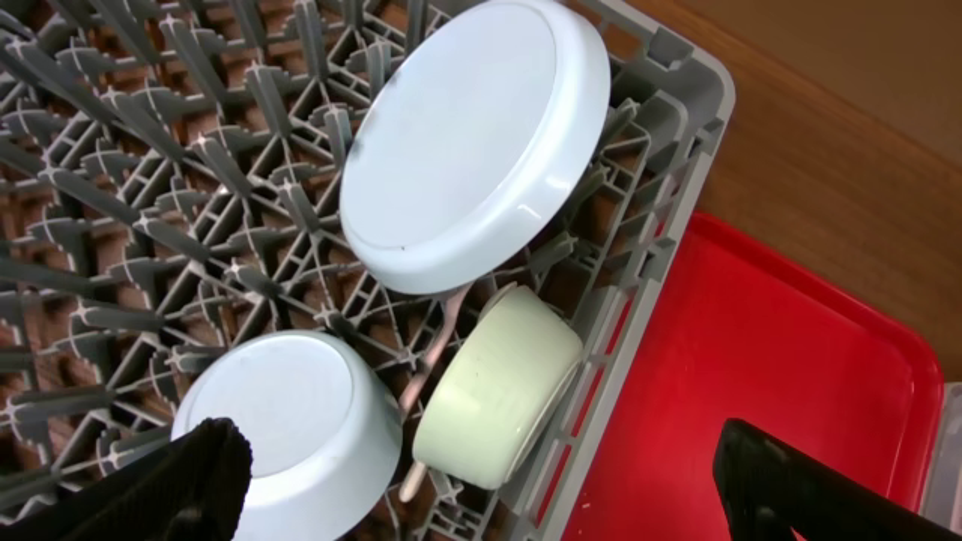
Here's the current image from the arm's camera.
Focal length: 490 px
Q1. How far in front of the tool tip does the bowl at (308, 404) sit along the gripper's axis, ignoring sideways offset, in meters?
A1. 0.118

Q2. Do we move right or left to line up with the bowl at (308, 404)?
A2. left

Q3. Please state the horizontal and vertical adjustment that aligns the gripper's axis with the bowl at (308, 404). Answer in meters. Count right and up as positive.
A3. (-0.085, -0.094)

